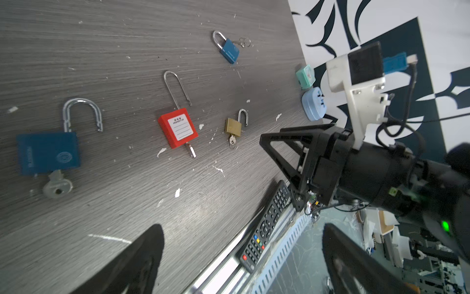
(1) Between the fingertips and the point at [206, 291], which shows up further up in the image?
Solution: The fingertips
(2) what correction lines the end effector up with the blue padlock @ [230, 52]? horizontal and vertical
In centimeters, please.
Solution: left: 2, then up: 9
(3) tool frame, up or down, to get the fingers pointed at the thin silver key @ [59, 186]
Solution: down
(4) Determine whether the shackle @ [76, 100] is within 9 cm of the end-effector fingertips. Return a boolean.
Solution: False
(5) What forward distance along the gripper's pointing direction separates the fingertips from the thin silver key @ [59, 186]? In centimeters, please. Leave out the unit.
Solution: 7
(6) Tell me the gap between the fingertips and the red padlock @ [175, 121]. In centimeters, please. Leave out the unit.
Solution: 18
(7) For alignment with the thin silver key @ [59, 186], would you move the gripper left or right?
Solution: left
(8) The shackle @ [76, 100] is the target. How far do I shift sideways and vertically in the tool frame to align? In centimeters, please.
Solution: left: 18, then up: 4
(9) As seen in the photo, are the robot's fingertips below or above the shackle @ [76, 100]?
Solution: Below
